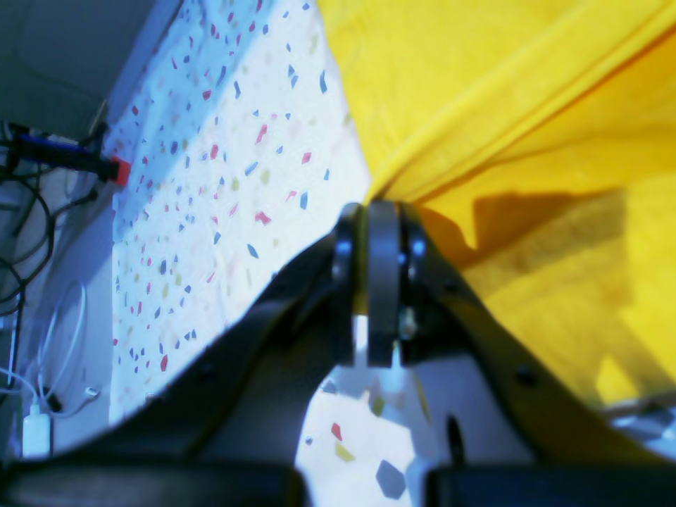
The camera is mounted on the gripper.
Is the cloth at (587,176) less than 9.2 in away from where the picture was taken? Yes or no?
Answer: yes
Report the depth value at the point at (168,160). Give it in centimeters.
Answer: 38.2 cm
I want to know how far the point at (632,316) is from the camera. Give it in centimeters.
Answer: 9.8 cm
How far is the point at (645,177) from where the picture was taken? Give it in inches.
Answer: 3.9 in
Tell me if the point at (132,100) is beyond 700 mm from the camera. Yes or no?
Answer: no
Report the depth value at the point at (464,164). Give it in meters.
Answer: 0.129 m
